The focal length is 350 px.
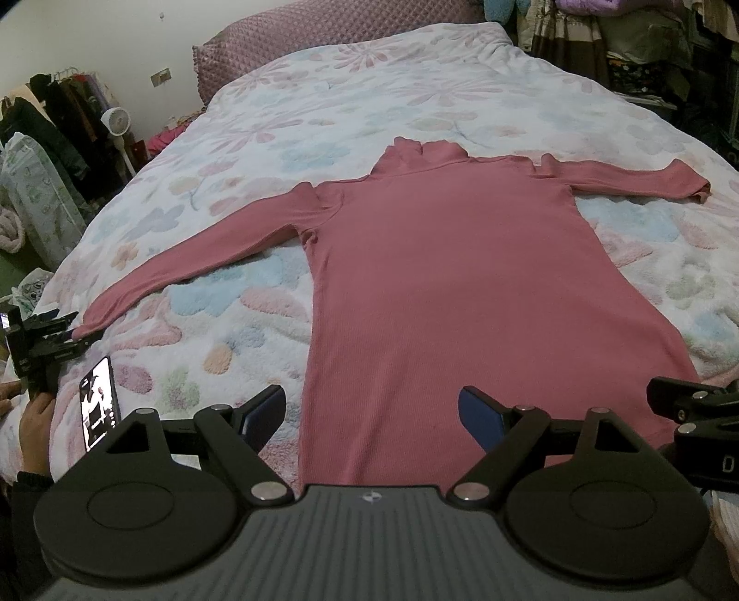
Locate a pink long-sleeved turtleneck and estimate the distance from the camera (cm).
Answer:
(453,287), 33.9 cm

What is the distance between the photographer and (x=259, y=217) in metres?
0.510

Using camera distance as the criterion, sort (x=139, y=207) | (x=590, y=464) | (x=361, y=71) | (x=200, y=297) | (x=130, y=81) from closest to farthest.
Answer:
(x=590, y=464) < (x=200, y=297) < (x=139, y=207) < (x=361, y=71) < (x=130, y=81)

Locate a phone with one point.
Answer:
(99, 402)

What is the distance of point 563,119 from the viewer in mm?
652

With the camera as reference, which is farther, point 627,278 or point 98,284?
point 98,284

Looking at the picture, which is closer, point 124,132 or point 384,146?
point 384,146

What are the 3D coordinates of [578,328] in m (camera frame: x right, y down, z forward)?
(0.189, 0.019, 0.275)

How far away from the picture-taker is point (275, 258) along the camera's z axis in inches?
17.72

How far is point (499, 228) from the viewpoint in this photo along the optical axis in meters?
0.392

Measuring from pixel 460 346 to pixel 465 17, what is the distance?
87.41 inches

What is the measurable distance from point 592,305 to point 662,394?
7.51 inches

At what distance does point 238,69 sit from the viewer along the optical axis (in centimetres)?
167.5

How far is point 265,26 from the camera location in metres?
1.555

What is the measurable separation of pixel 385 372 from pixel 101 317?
0.504m

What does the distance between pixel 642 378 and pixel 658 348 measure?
0.045 metres

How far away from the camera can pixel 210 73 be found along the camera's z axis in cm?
169.5

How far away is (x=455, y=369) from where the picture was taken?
10.94 inches

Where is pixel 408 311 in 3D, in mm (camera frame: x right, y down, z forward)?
(36, 4, 327)

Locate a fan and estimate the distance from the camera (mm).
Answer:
(118,123), 1700 mm
